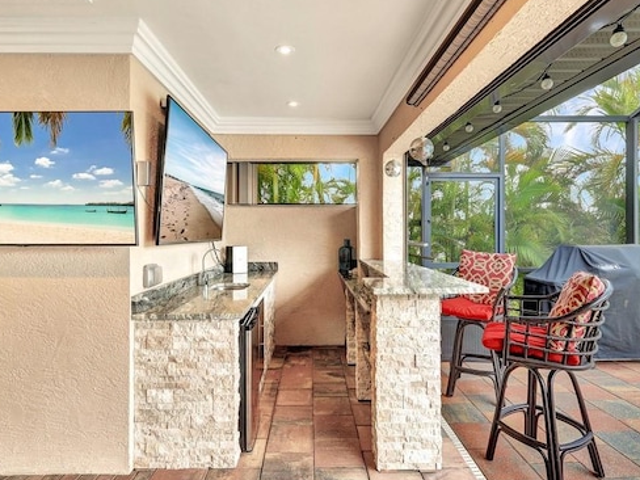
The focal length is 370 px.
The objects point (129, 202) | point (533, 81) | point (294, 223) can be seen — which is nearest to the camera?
point (129, 202)

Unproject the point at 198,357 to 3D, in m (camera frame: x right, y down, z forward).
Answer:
(-0.68, 0.66, 2.09)

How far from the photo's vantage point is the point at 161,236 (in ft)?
7.67

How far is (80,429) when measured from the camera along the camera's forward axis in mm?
2048

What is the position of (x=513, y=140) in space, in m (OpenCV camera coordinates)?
(2.54, -1.30, 4.90)

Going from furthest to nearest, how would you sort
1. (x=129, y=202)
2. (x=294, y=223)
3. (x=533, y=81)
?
1. (x=294, y=223)
2. (x=533, y=81)
3. (x=129, y=202)

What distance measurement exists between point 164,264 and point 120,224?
64 cm

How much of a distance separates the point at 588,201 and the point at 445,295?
4285 millimetres

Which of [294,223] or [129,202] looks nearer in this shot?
[129,202]

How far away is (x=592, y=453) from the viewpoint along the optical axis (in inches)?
79.5

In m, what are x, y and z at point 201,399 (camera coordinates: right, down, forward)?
(-0.67, 0.90, 2.08)

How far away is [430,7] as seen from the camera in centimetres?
188

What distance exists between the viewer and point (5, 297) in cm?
205

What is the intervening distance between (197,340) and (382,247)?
2221 mm

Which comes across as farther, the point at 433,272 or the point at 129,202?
the point at 433,272

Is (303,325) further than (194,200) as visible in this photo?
Yes

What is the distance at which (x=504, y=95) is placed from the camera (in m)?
2.83

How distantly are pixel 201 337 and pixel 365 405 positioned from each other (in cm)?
145

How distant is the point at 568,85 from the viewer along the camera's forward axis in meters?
2.64

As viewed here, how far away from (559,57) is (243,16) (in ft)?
5.99

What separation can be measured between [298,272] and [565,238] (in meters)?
3.67

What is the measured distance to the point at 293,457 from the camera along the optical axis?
7.17 feet

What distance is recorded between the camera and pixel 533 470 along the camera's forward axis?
2.07 metres
